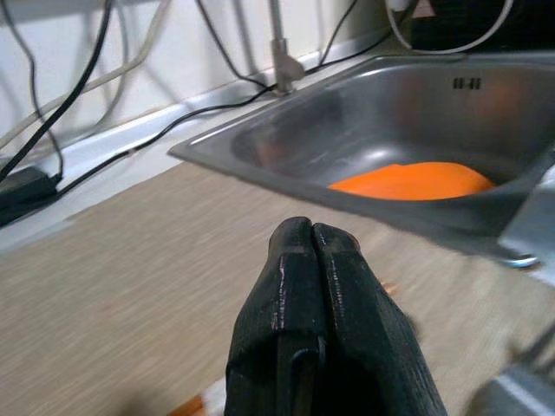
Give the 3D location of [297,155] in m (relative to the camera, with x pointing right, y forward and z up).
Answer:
(0.028, 0.603, 0.099)

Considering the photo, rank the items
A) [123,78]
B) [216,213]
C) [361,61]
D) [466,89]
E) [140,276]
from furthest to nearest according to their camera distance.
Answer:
[361,61]
[466,89]
[123,78]
[216,213]
[140,276]

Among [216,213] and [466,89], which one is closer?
[216,213]

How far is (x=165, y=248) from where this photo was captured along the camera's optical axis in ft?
0.92

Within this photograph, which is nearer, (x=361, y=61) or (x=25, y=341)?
(x=25, y=341)

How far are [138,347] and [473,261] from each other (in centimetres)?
20.4

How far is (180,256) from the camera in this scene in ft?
0.88

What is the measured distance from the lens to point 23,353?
21.4cm

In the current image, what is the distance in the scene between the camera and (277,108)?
56.4cm

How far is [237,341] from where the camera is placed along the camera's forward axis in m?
0.06

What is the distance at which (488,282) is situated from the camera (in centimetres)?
19.5

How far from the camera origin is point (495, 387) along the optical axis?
0.483 feet

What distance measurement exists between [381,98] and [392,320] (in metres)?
0.69

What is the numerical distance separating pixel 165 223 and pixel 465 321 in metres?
0.24

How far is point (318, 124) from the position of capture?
62.3cm

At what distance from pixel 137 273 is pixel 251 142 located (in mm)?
303

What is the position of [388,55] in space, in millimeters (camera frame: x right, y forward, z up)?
(226, 729, 332)

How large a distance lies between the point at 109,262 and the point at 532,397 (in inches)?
10.85

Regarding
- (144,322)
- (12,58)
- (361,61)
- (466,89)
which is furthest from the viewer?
(361,61)

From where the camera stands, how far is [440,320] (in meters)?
0.18

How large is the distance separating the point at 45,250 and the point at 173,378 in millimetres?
208

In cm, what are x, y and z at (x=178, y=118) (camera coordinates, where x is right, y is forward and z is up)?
(-15.9, 53.4, 14.6)

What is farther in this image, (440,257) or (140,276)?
(140,276)
